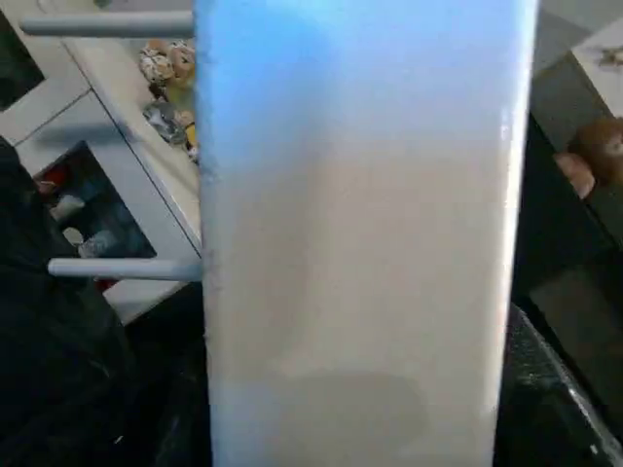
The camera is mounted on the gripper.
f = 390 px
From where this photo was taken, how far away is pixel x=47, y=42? 69.1 centimeters
